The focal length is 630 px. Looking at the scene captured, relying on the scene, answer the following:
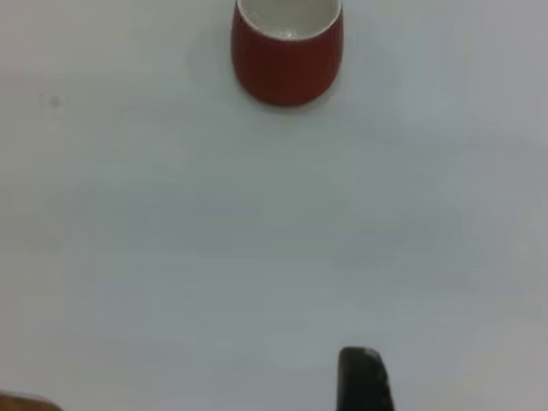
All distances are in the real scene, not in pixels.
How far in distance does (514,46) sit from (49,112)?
15.30 inches

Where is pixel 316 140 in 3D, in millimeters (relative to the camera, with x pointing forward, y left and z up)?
(504, -34, 52)

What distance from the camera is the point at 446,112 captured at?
51.8 cm

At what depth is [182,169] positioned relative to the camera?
489 millimetres

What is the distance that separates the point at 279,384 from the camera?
421 millimetres

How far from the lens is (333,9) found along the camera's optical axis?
18.55 inches

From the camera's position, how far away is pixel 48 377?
1.374 feet

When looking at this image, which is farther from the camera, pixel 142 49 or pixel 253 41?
pixel 142 49

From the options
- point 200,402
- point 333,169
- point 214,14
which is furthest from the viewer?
point 214,14

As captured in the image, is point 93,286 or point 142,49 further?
point 142,49

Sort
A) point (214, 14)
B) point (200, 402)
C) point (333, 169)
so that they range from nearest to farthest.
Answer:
point (200, 402), point (333, 169), point (214, 14)

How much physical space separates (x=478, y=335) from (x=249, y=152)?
21.3cm

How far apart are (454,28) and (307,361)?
0.316m

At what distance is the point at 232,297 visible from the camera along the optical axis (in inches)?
17.54

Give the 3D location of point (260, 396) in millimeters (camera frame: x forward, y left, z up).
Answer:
(417, 9, -126)

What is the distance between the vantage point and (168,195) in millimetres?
479

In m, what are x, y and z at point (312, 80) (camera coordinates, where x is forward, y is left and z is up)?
(0.489, -0.029, 0.096)

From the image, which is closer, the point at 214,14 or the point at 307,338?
the point at 307,338

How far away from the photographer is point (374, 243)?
1.530ft

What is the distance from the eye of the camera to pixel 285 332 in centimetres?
43.6

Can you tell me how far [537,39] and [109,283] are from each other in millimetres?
406

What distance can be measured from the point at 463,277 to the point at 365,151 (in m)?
0.121

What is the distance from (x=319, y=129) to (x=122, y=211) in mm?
167
